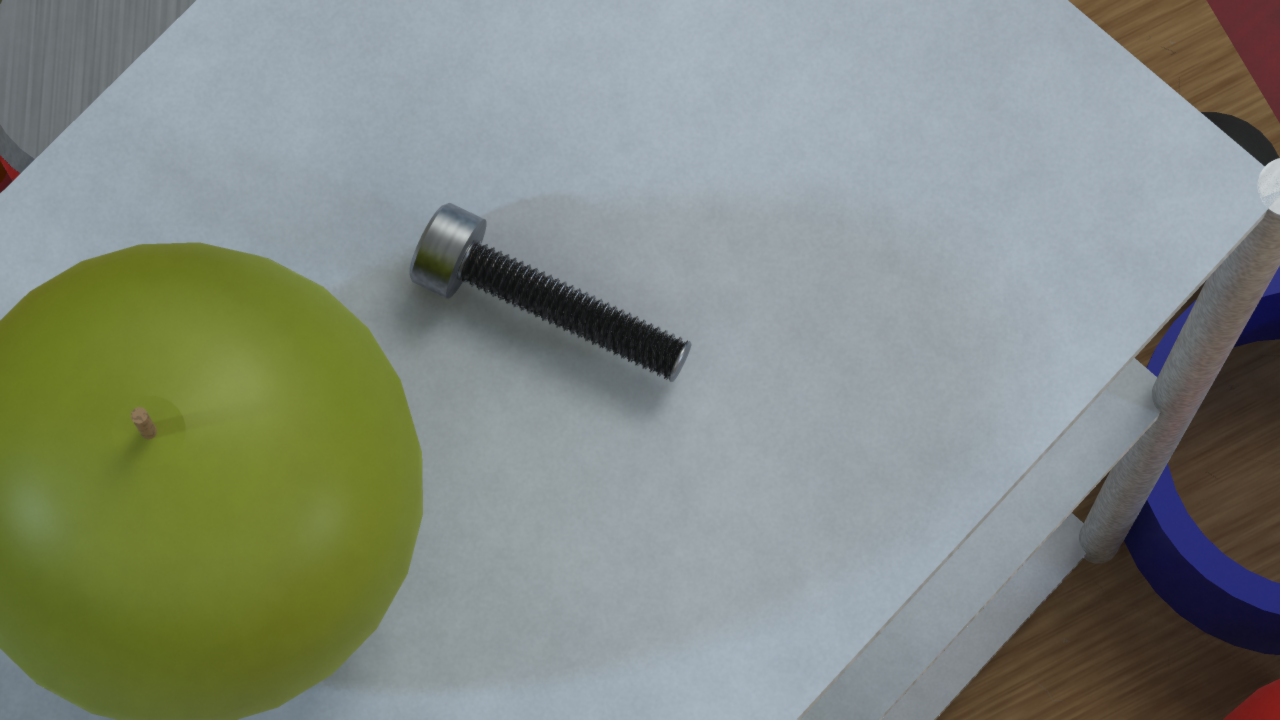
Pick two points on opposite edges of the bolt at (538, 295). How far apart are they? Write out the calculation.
Real size ≈ 5.0 cm
Opposite edges: (421, 236), (681, 367)
Apparent size = sqrt((681 - 421)^2 + (367 - 236)^2) = 291 px
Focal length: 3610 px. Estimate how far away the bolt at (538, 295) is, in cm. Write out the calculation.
Depth = focal length * real size / apparent size = 3610 * 5.0 / 291 = 62.0 cm
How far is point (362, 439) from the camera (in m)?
0.562
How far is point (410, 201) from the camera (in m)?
0.634
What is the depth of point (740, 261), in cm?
63.0
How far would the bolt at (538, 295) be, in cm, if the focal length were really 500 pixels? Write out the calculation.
Depth = focal length * real size / apparent size = 500 * 5.0 / 291 = 8.6 cm
